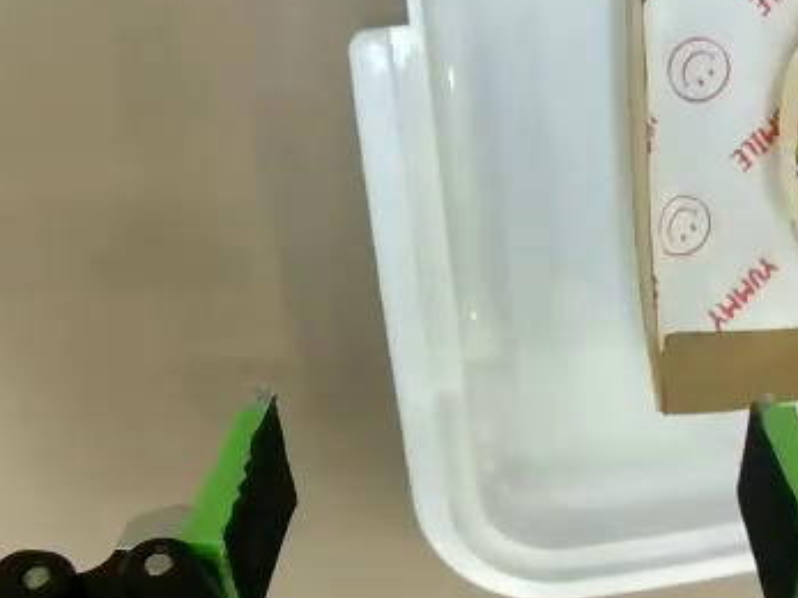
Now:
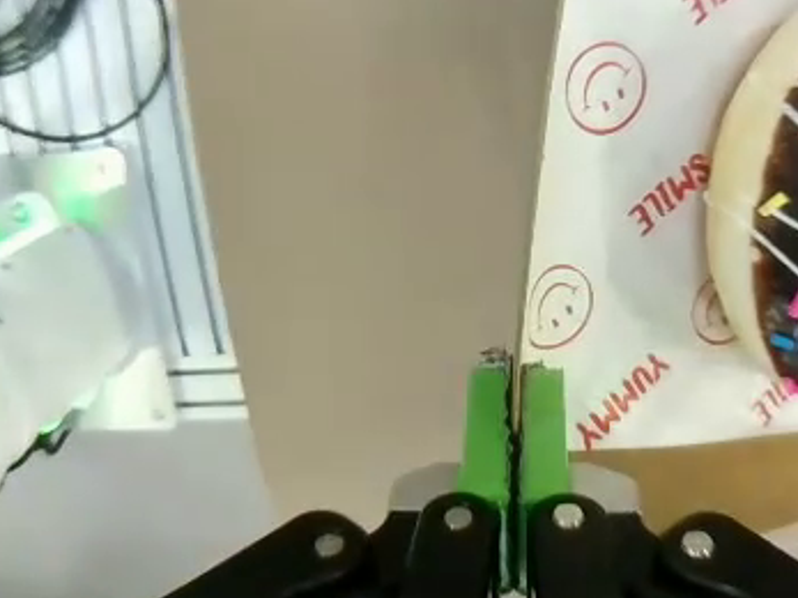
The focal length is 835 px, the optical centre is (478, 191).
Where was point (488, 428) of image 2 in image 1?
moved
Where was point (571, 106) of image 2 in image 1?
moved
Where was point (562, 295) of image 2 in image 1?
moved
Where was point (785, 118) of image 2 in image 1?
moved
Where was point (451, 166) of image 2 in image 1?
[46, 92]
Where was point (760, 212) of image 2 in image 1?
moved
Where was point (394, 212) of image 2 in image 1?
out of view
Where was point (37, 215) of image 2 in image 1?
out of view
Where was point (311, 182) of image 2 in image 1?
out of view
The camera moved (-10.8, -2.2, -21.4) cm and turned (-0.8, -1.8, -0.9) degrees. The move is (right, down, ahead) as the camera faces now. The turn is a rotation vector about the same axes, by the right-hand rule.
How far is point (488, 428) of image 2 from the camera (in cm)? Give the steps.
Match in image 1: it moved, so can't triangulate
Estimated depth ≈ 12.3 cm
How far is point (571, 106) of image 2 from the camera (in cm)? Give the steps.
Match in image 1: it moved, so can't triangulate
Estimated depth ≈ 16.0 cm
